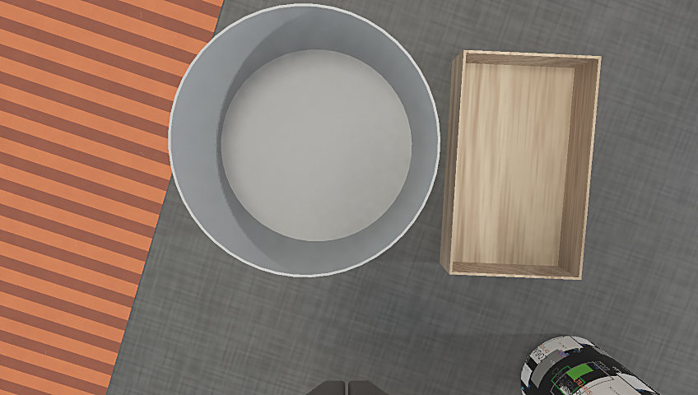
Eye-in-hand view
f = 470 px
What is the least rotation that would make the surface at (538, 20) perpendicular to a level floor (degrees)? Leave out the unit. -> 90
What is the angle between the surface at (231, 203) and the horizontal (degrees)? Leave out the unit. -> 89
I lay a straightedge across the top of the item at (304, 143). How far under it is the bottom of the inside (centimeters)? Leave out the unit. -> 10
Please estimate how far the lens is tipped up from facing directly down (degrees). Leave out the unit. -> 5
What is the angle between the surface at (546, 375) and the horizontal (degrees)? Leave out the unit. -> 90
